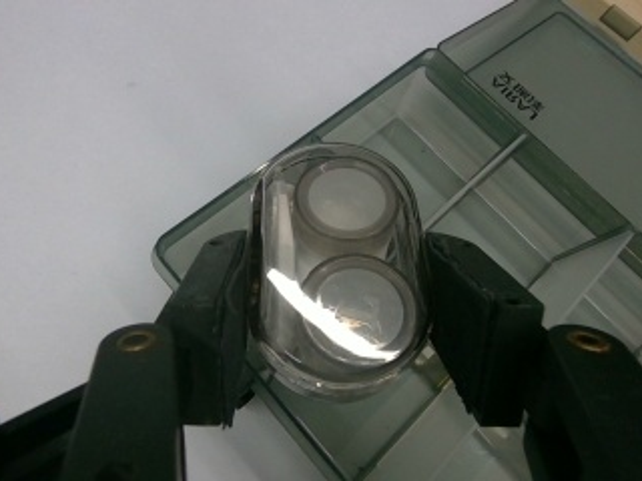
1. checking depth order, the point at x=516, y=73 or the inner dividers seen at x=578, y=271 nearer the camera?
the inner dividers seen at x=578, y=271
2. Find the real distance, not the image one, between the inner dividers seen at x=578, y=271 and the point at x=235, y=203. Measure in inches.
4.8 in
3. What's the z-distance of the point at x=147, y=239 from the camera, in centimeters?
16.3 cm
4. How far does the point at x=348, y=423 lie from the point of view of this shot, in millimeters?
153 mm
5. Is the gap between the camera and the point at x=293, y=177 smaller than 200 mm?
yes
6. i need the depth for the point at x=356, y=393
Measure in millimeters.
78 mm
